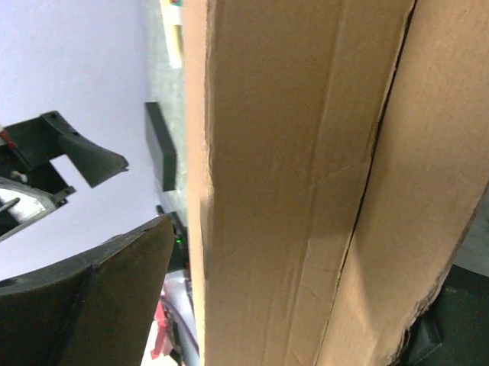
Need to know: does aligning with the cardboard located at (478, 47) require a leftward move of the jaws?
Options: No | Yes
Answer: No
